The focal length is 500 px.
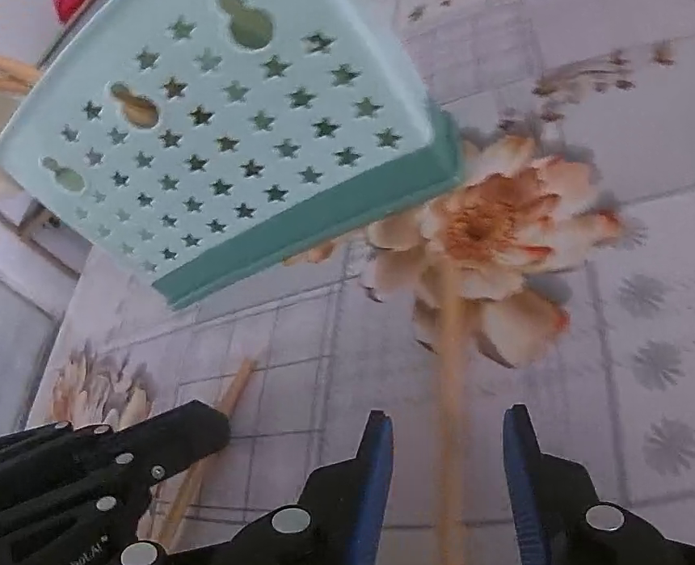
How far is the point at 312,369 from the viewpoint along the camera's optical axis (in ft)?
0.623

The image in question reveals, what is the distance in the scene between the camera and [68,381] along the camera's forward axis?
13.26 inches

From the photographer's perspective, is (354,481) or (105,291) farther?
(105,291)

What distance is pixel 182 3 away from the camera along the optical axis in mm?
142

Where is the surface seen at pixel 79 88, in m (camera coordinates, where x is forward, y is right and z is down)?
(0.167, -0.110, -0.076)

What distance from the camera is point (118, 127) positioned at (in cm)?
18.3

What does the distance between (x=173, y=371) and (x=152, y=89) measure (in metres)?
0.142

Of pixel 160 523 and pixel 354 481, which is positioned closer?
pixel 354 481

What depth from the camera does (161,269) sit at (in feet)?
0.839

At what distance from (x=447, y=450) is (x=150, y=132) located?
6.42 inches

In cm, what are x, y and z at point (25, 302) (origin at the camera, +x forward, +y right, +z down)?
(178.8, -138.6, 6.4)

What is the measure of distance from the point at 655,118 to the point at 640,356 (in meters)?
0.103

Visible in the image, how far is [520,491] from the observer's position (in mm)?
92

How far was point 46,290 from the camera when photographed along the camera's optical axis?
1729 millimetres

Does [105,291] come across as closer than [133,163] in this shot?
No

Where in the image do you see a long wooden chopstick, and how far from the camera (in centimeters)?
(452, 356), 15.7 centimeters

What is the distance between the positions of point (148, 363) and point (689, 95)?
0.302m

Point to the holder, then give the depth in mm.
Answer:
(242, 146), 193 mm

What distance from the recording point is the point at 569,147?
17.7 cm
